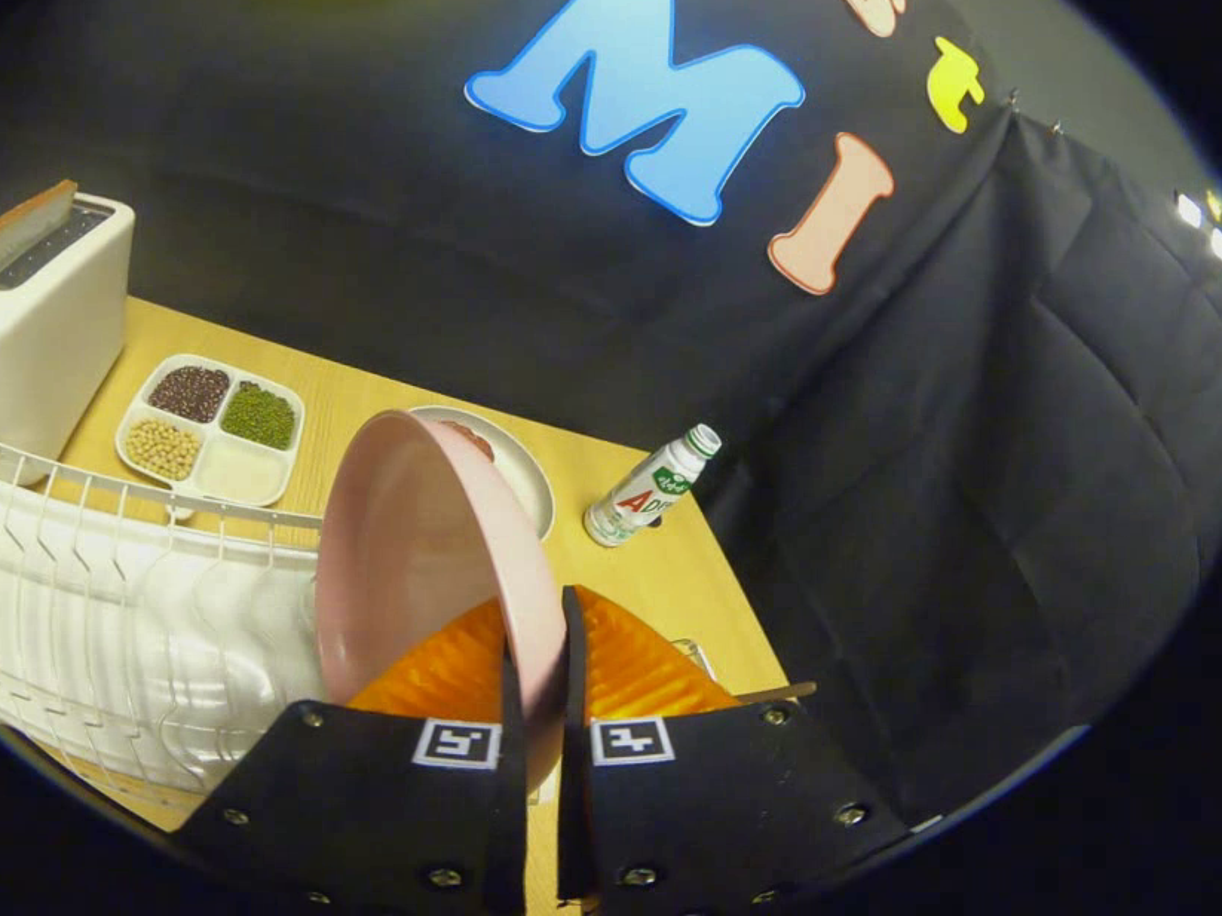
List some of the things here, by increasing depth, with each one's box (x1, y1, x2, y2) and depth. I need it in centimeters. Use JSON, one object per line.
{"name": "white divided plate", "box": [114, 353, 306, 508], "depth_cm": 33.3}
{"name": "white bottle", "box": [584, 425, 722, 548], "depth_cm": 49.2}
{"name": "white divided plate", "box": [413, 405, 555, 539], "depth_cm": 55.2}
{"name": "yellow letter", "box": [768, 132, 895, 295], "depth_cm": 63.9}

